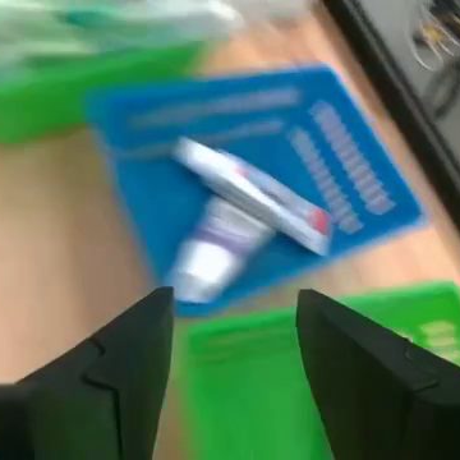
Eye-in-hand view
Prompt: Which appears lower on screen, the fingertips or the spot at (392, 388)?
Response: The spot at (392, 388)

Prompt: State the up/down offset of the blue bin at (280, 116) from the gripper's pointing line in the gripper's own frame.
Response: Up by 3.2 cm

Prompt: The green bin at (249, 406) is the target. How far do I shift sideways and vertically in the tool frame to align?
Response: Right by 1.2 cm / down by 9.9 cm

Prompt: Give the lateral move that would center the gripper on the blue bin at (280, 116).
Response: Right by 3.8 cm

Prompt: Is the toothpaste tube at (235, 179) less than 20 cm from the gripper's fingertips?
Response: Yes

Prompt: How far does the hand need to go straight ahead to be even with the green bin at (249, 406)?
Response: 6.7 cm

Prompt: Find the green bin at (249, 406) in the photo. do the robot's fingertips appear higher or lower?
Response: Higher

